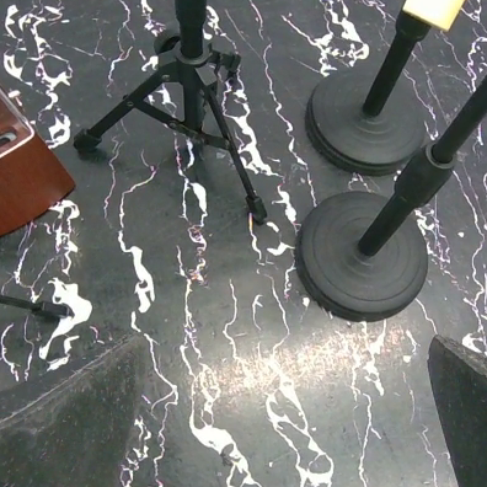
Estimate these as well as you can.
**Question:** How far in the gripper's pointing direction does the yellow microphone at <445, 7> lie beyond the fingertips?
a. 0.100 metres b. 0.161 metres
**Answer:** b. 0.161 metres

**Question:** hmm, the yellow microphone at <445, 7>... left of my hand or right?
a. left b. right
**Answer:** b. right

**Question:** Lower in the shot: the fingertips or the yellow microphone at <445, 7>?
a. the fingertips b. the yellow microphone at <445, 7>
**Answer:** a. the fingertips

